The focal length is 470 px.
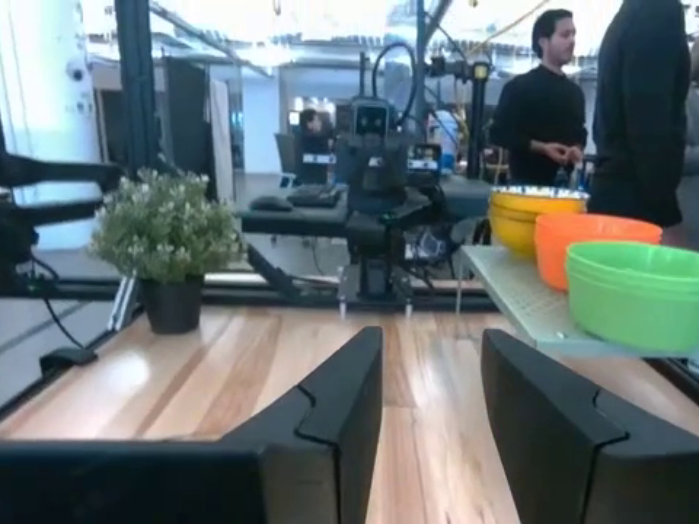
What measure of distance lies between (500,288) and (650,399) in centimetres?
23.6

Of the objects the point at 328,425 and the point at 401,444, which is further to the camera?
the point at 401,444

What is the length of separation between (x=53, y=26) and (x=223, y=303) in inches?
148.89

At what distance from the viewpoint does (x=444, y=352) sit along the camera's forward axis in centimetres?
62.9

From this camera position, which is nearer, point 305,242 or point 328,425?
point 328,425

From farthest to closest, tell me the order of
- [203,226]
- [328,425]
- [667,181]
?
1. [667,181]
2. [203,226]
3. [328,425]

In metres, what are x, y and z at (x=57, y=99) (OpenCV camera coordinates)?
(-2.138, -1.194, 3.649)

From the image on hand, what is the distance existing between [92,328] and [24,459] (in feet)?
2.490

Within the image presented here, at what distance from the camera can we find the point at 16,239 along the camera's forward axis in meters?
0.808

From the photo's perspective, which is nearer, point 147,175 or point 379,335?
point 379,335

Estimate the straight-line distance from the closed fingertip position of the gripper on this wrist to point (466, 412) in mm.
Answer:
420

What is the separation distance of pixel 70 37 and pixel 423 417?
4168 millimetres

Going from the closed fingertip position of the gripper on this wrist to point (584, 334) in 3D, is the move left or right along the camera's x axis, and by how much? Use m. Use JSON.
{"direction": "right", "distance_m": 0.166}

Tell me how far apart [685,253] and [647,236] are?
0.216 ft

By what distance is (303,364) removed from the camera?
59.6 centimetres

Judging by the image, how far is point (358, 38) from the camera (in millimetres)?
4167

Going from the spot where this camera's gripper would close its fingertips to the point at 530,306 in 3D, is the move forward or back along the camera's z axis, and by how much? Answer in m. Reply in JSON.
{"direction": "forward", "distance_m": 0.306}

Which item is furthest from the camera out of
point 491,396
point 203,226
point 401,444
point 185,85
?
point 185,85

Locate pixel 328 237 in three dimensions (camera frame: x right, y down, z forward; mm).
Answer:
(-56, -67, 1344)

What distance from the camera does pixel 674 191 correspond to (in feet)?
3.987

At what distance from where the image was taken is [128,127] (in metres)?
0.725

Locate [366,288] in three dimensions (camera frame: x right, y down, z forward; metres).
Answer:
(0.029, 0.045, 0.786)

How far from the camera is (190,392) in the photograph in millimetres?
530

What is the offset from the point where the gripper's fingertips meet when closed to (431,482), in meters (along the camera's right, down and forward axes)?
(0.050, 0.165, 0.281)

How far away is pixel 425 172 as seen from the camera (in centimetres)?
61.9

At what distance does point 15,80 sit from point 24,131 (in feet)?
1.144

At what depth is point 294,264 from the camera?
4.520 feet
